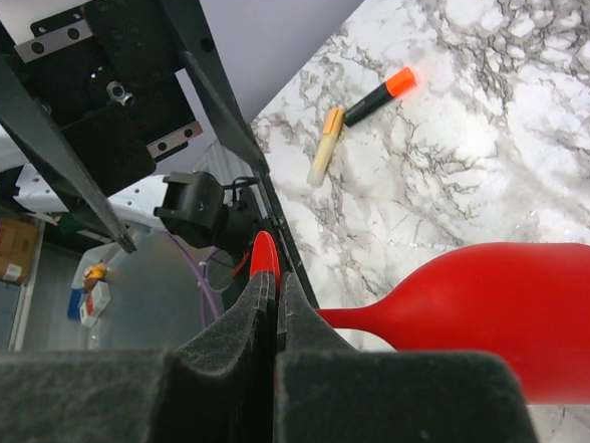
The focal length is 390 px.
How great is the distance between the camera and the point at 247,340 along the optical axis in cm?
8.2

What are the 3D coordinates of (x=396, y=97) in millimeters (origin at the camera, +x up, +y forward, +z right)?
(160, 512, 132)

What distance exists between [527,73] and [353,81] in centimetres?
24.4

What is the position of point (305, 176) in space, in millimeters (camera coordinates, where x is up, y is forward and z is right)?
(66, 576, 15)

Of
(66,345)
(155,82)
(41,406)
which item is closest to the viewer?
(41,406)

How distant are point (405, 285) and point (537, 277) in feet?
0.179

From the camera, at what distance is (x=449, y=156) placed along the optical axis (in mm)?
425

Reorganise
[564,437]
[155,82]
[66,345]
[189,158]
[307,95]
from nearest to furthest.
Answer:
[155,82] < [564,437] < [307,95] < [189,158] < [66,345]

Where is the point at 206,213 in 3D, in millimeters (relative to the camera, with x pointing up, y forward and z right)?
(10, 503, -114)

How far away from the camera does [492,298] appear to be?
0.529ft

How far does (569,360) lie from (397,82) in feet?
1.353

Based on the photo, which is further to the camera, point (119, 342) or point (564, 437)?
point (119, 342)

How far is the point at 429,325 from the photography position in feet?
0.544

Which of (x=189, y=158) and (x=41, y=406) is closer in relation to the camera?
(x=41, y=406)

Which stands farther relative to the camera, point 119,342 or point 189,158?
point 189,158

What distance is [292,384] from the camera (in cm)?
3.1

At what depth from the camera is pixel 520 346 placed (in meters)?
0.157

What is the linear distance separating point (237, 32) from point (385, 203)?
42.5cm

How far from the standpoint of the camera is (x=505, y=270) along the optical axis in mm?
167

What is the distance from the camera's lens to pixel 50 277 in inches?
96.28

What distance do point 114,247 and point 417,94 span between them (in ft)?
2.605

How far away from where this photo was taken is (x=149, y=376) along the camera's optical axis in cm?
3.2

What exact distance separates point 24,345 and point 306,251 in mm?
2195
